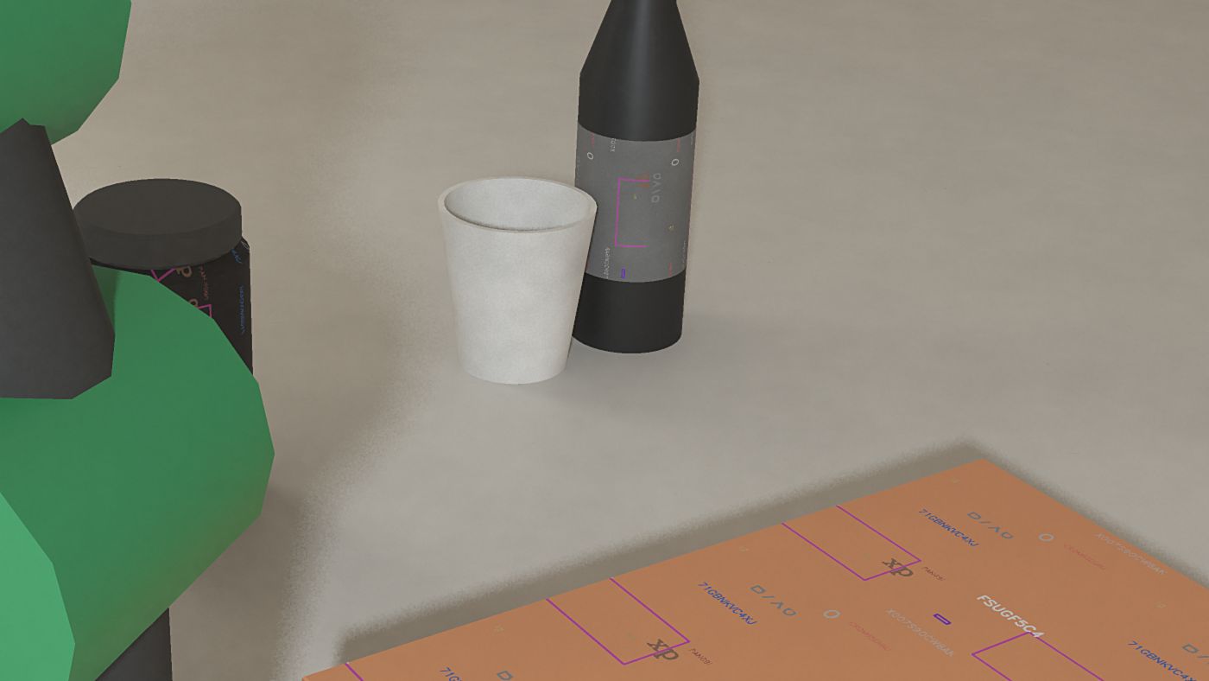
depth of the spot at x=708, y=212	1.234 meters
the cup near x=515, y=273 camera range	0.970 meters
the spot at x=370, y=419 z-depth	0.962 meters
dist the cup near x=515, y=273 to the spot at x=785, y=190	0.348 meters
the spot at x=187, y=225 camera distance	0.810 meters
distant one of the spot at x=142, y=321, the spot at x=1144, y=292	the spot at x=1144, y=292
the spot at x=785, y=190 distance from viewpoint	1.275 meters
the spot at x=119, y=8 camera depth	0.470 meters
